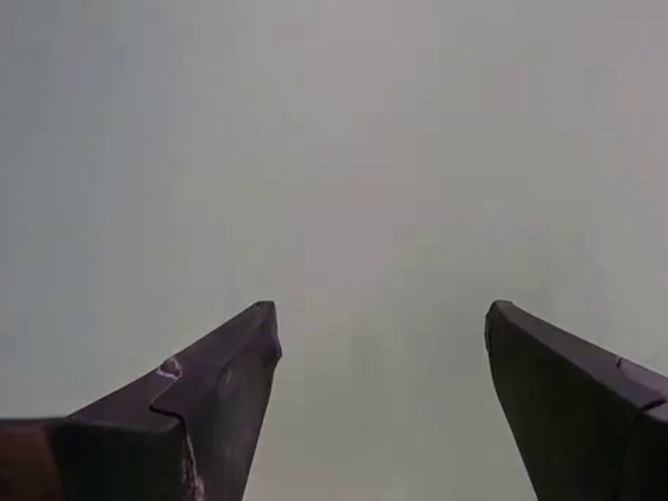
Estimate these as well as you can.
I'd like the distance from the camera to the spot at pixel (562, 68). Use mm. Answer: about 226 millimetres
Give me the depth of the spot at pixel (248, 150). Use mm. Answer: about 238 millimetres
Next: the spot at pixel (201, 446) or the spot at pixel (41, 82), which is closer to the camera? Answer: the spot at pixel (201, 446)
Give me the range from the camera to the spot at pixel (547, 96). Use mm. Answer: about 224 millimetres
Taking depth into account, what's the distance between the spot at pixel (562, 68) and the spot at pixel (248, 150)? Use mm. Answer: about 166 millimetres
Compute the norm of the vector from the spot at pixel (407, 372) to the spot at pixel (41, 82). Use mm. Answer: about 256 millimetres
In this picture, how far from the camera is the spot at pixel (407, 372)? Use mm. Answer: about 211 millimetres
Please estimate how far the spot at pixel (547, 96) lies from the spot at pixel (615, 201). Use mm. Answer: about 62 millimetres
